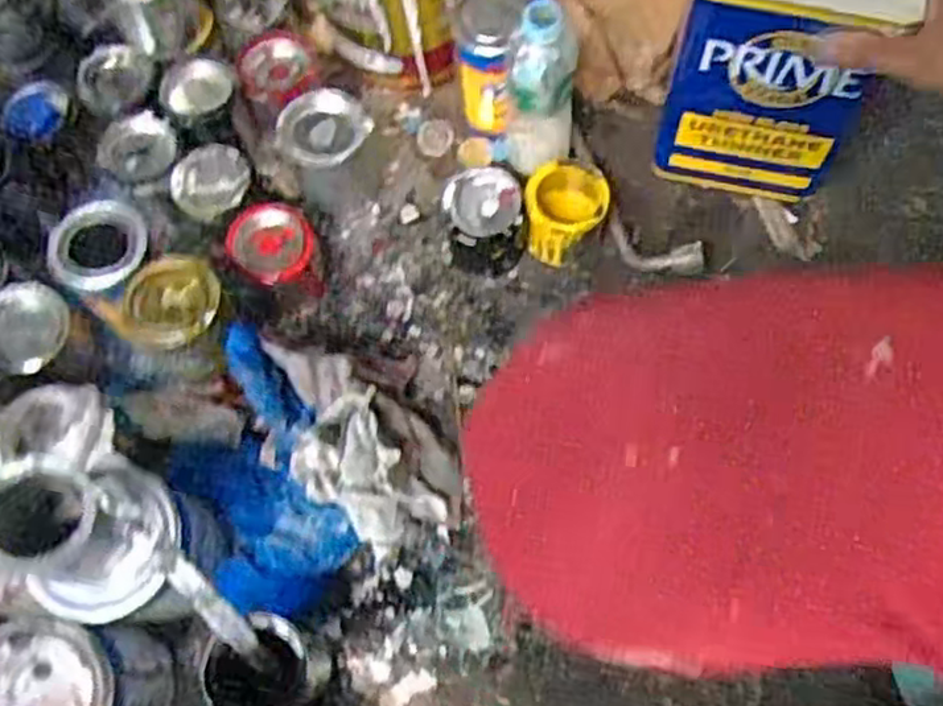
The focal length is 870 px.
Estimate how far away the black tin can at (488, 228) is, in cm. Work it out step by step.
Opposite edges: (491, 165), (491, 277)
True size ≈ 10.3 cm
Size in the image = 277 - 165 = 112 px
Depth = focal length * true size / size in the image = 870 * 10.3 / 112 = 80.0 cm
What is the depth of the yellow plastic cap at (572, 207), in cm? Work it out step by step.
Opposite edges: (557, 160), (557, 267)
True size ≈ 10.0 cm
Size in the image = 267 - 160 = 107 px
Depth = focal length * true size / size in the image = 870 * 10.0 / 107 = 81.3 cm
